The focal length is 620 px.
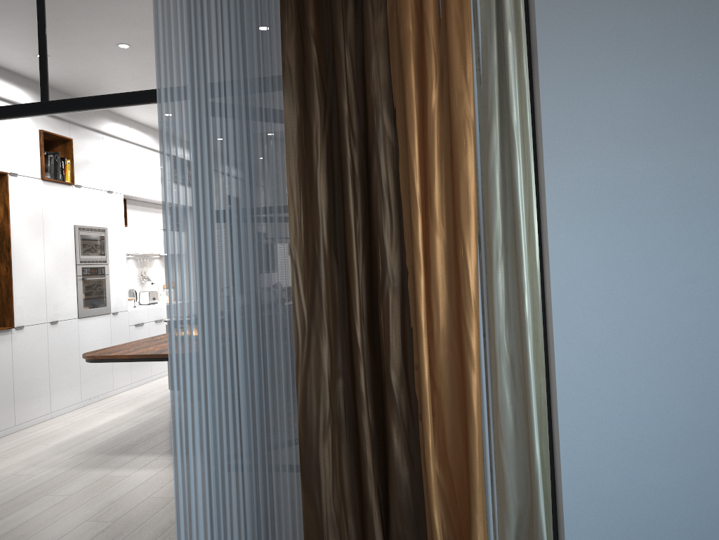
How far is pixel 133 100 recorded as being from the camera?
2618 millimetres

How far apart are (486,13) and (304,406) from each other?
1.43 metres

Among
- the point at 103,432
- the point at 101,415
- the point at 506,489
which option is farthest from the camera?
the point at 101,415

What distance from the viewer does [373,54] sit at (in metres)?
2.10

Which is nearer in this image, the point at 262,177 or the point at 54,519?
the point at 262,177

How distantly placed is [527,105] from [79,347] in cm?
604

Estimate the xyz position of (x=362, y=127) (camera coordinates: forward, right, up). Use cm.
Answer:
(215, 1, 43)

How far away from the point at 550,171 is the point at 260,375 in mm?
1244

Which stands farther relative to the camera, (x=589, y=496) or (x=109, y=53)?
(x=109, y=53)

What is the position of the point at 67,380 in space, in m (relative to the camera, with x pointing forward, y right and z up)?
(6.46, -3.04, -1.31)

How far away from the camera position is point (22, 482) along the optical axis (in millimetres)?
4274

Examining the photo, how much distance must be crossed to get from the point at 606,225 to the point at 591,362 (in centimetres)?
46

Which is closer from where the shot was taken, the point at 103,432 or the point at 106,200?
the point at 103,432

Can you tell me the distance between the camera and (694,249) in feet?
6.61

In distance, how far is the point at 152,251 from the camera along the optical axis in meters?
8.72

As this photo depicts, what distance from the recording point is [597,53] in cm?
207

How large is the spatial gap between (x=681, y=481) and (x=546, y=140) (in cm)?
120

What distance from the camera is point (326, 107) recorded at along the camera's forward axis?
83.8 inches

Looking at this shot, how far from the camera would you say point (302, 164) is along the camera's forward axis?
2095 millimetres

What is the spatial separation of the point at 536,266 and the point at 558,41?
2.50ft

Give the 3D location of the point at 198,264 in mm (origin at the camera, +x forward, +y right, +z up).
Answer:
(2283, -591, -40)

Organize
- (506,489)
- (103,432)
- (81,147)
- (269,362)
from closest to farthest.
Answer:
(506,489)
(269,362)
(103,432)
(81,147)

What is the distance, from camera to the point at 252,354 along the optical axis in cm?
226
